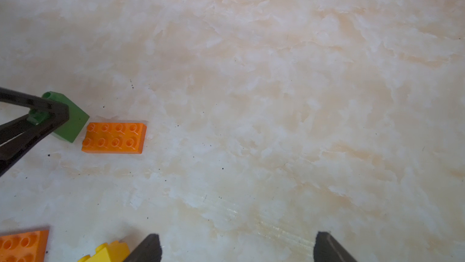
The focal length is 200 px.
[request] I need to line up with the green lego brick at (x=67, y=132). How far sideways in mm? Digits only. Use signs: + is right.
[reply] -168
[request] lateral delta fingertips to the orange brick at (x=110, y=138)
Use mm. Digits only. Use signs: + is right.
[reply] -142
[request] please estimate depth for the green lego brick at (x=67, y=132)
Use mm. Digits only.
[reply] 201
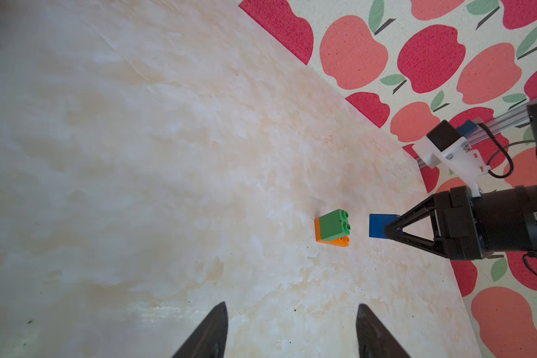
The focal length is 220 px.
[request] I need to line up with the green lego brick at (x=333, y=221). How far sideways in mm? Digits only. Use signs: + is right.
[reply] +57
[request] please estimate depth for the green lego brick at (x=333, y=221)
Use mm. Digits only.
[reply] 295
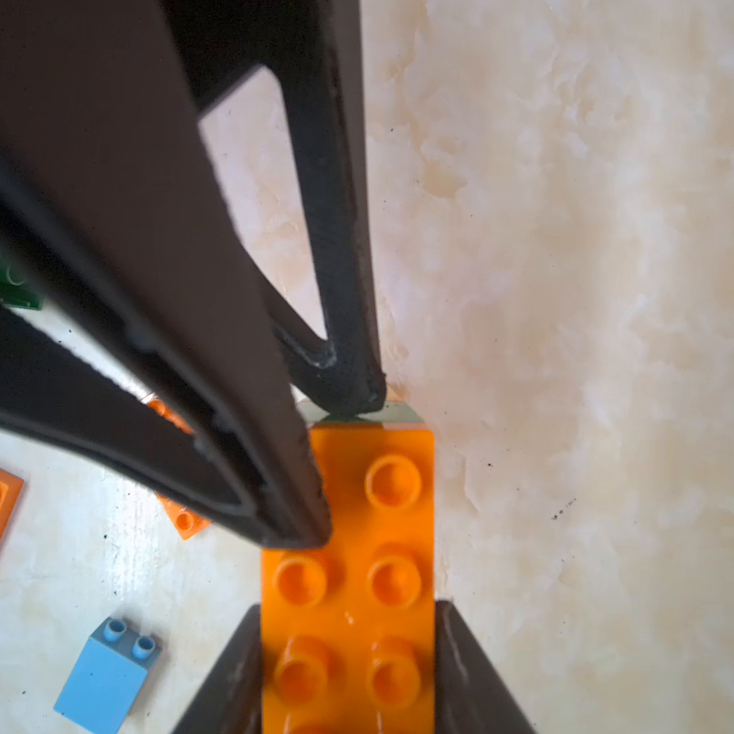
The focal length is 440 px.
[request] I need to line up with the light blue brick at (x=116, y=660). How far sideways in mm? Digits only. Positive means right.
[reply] -109
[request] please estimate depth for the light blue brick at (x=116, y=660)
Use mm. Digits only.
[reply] 208
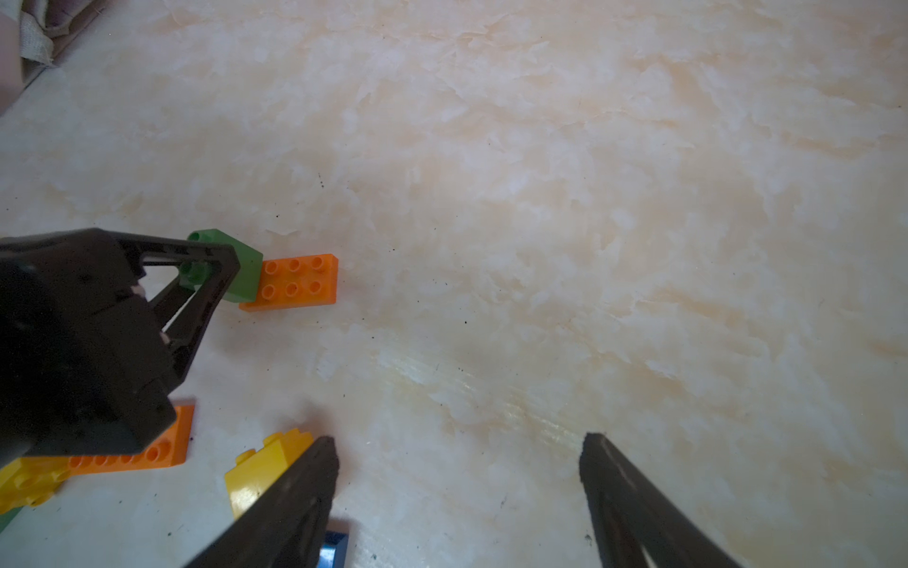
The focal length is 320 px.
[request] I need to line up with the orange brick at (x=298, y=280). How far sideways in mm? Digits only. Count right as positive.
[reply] -108
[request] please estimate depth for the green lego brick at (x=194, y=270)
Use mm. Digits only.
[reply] 168
